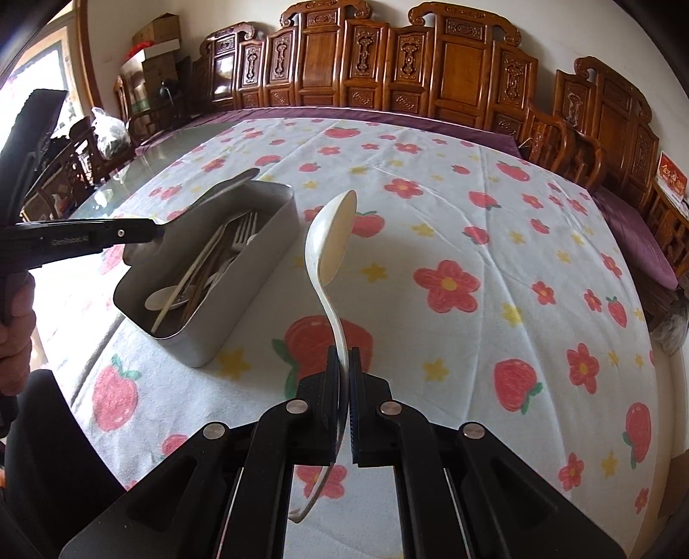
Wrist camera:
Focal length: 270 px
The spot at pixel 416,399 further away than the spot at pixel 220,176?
No.
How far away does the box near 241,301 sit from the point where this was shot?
22.6 centimeters.
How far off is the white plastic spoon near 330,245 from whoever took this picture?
14.0 centimeters.
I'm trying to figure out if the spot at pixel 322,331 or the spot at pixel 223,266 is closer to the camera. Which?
The spot at pixel 322,331.
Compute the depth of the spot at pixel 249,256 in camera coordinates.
21.8 centimeters.
